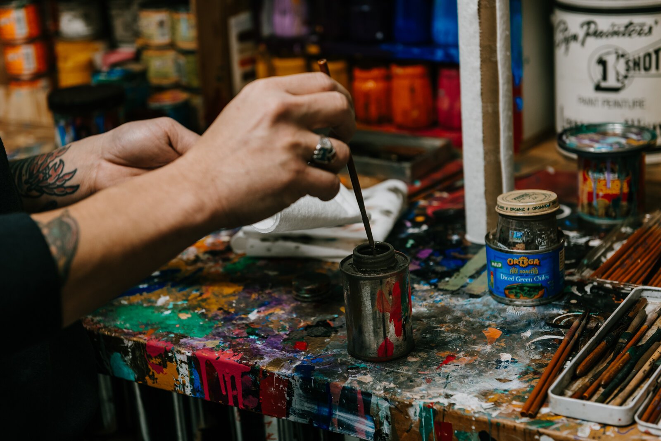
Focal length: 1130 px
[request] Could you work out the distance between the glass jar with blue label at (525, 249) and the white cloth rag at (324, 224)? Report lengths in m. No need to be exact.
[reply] Around 0.20 m
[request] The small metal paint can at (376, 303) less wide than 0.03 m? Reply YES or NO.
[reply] NO
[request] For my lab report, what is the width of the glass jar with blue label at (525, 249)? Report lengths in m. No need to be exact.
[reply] Around 0.07 m
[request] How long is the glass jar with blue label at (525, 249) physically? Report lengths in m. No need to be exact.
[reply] Around 0.10 m
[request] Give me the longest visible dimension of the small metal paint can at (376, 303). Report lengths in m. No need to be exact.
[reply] Around 0.09 m
